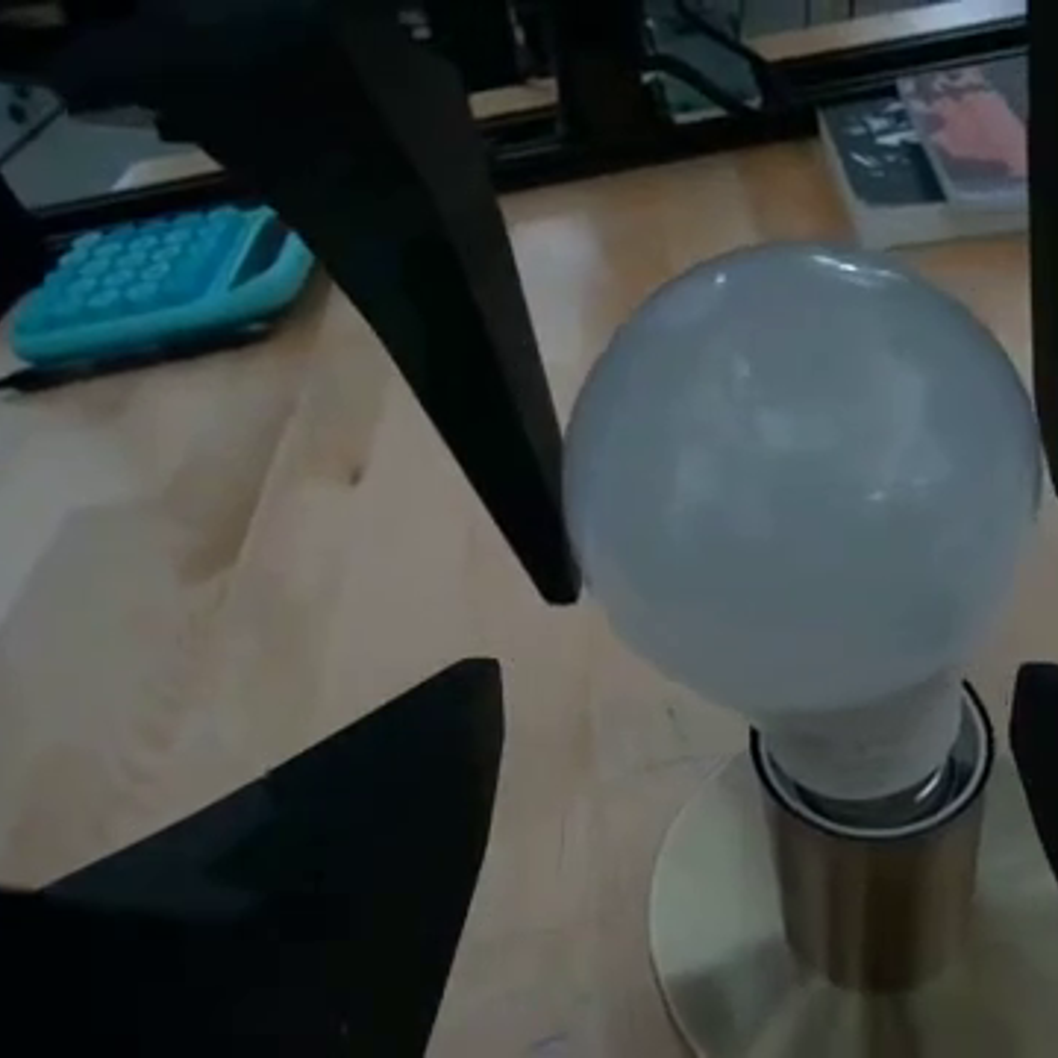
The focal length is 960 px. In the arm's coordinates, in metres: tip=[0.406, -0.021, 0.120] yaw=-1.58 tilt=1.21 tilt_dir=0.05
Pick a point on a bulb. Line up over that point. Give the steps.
Bulb: at (803, 451)
Going straight down, the gripper lands: below the picture
Error right in the picture: about 0.009 m
Error up in the picture: about 0.016 m
Picture right, in the arm's axes = (cos(yaw), sin(yaw)) = (cos(-1.58), sin(-1.58)) = (-0.009, -1.000)
Picture up, in the arm's axes = (-sin(yaw), cos(yaw)) = (1.000, -0.009)
Move = error right * picture right + error up * picture up = 0.009 * (-0.009, -1.000) + 0.016 * (1.000, -0.009) = (0.016, -0.009) m
New position = tip + move = (0.406, -0.021) + (0.016, -0.009) = (0.422, -0.030) m
Distance to move = sqrt(0.016^2 + (-0.009)^2) = 0.018 m
Lined up before the move (within 0.02 m)? 0.018 < 0.02, so yes
